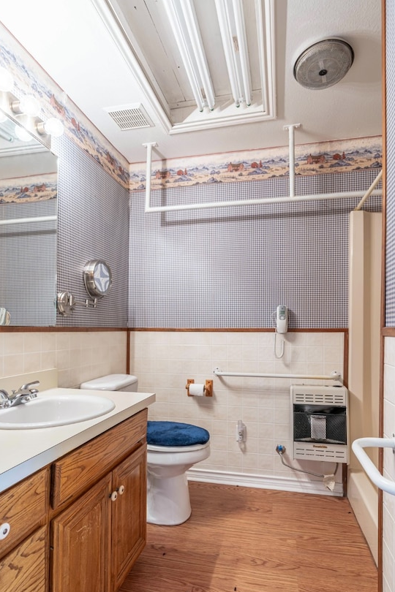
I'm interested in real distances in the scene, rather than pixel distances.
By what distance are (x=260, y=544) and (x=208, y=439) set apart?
0.58 metres

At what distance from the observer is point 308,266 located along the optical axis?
2.52m

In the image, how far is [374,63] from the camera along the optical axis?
5.93 ft

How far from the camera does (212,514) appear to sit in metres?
2.08

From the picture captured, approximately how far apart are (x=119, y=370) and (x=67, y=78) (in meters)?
1.85

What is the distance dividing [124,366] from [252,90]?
2046 mm

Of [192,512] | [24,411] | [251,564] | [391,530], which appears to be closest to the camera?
[391,530]

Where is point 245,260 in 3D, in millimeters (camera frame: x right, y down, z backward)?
(351, -256, -2619)

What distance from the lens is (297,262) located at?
2.54 meters

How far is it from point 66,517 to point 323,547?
1442 millimetres

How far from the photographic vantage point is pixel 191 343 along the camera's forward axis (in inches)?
104

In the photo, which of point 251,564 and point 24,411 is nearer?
point 24,411

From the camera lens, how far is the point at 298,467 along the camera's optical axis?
2393 mm

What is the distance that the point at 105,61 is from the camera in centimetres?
178

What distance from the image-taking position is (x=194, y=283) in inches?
106

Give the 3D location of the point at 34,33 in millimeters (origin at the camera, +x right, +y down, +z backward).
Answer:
(-731, -1167, -1629)

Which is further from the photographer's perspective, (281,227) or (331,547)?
(281,227)

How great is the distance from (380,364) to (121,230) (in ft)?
6.79

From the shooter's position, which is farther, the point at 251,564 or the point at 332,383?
the point at 332,383

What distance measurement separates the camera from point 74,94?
202 cm

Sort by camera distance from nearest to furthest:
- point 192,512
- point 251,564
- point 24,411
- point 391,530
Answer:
point 391,530 → point 24,411 → point 251,564 → point 192,512

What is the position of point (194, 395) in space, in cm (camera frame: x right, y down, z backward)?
(-3, 75, -259)

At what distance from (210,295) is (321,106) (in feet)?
4.50
